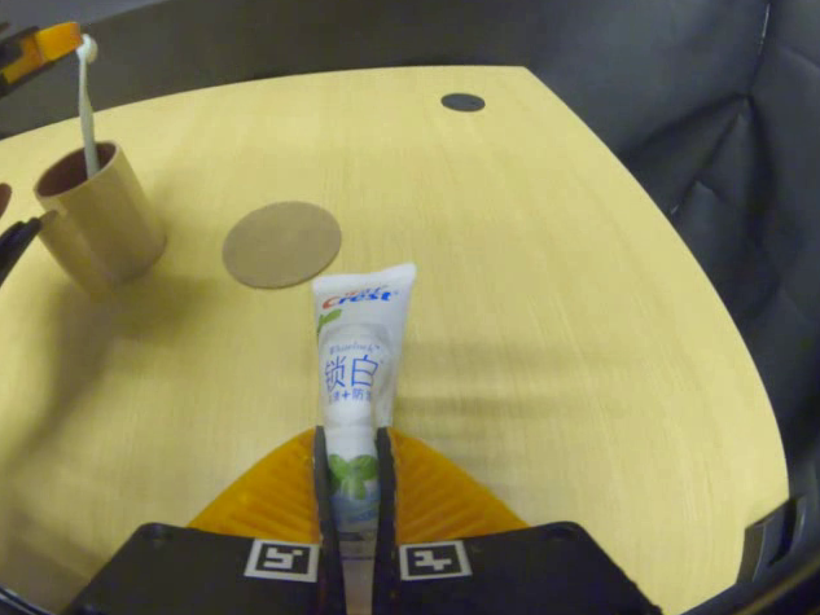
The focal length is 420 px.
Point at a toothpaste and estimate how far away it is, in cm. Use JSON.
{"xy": [363, 301], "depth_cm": 16.3}
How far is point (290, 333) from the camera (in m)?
0.256
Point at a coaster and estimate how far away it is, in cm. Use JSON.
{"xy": [283, 242], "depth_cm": 31.4}
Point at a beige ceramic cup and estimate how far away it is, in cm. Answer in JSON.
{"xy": [104, 232], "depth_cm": 25.7}
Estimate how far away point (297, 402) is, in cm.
22.1
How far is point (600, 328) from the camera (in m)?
0.242
